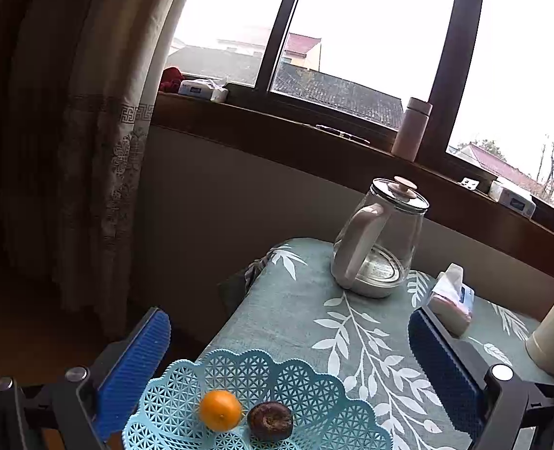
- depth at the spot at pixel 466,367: 68 millimeters
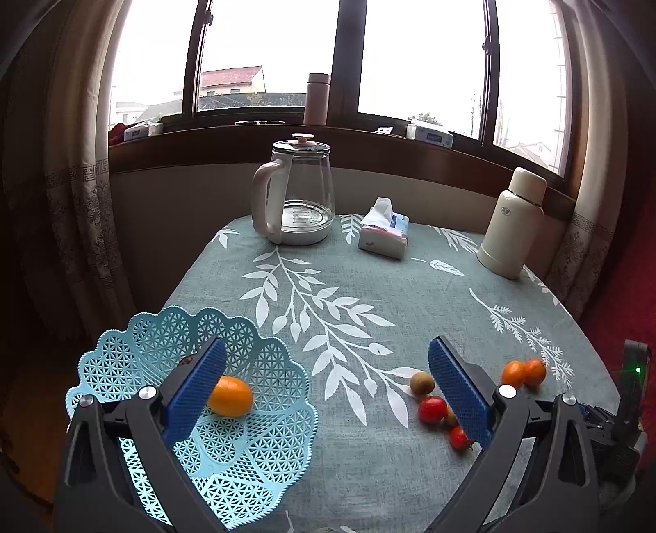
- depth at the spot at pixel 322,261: 442 millimeters
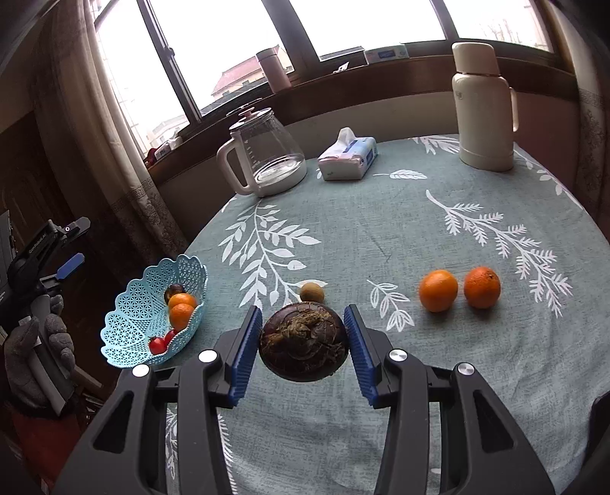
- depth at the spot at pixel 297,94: 606 millimeters
